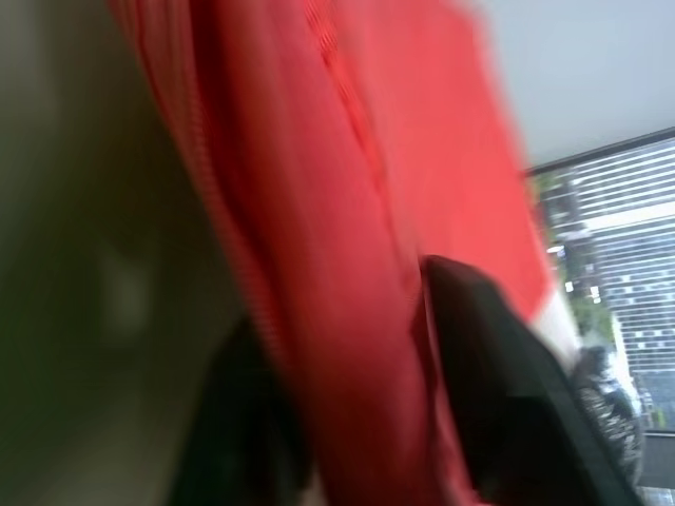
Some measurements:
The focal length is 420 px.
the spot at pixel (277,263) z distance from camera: 6.0 cm
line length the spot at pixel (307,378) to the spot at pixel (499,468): 3.1 cm
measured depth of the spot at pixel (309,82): 6.3 cm
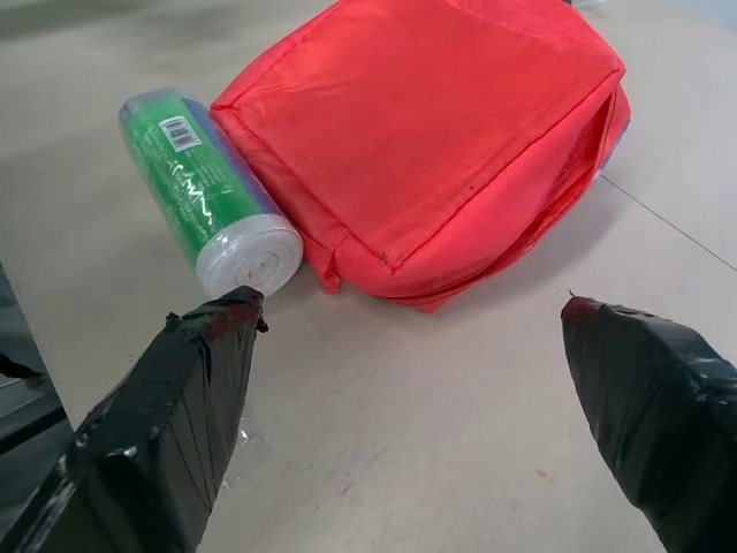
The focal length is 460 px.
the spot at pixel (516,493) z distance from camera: 21.0 cm
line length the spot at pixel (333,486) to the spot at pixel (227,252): 11.9 cm
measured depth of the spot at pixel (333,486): 20.8 cm
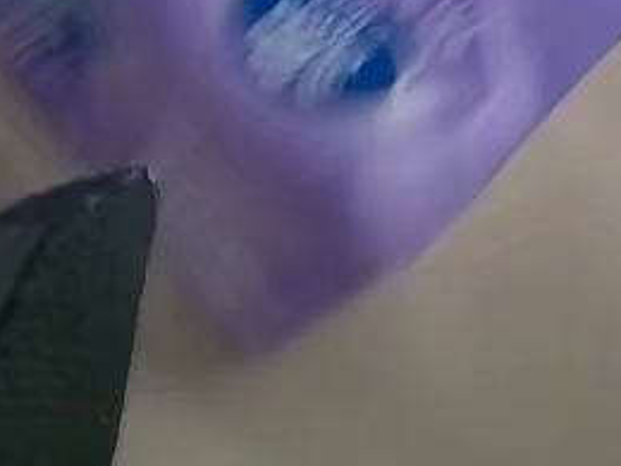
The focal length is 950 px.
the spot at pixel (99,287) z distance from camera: 8.6 cm
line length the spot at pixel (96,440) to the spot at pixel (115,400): 0.5 cm
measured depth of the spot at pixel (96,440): 8.4 cm
